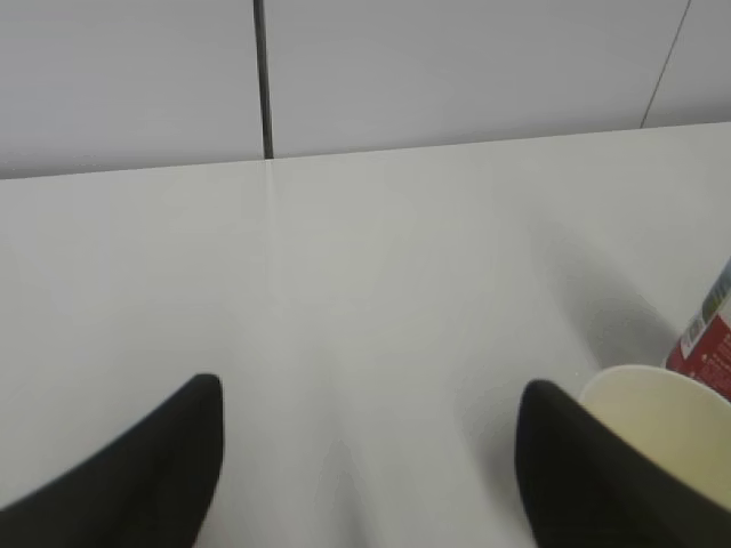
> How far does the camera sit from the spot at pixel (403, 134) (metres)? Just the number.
0.529
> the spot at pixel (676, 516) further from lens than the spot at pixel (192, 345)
No
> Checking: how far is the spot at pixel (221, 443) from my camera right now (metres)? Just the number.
0.118
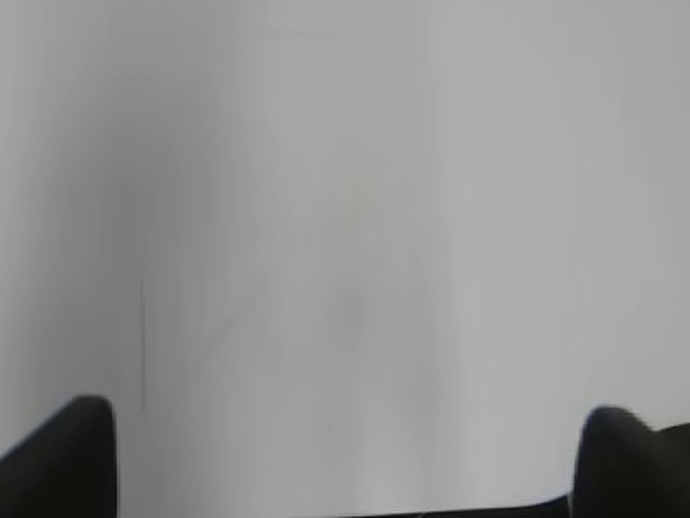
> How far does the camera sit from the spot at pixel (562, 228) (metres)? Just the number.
0.296
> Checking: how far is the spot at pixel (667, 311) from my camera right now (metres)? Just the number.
0.292
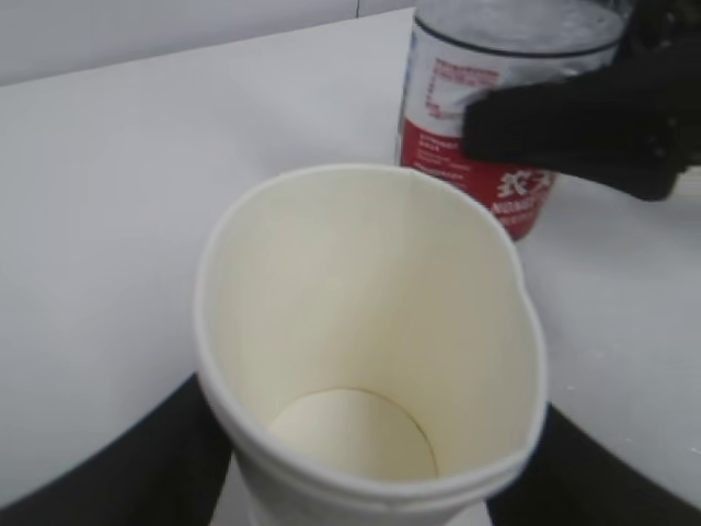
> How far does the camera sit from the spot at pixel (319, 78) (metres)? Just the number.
0.412
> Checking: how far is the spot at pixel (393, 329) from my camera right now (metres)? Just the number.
0.146
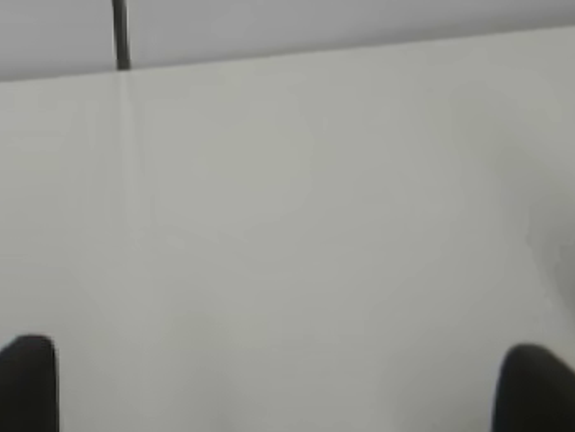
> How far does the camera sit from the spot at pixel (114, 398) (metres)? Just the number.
0.310
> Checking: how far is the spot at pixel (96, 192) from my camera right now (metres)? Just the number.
0.403
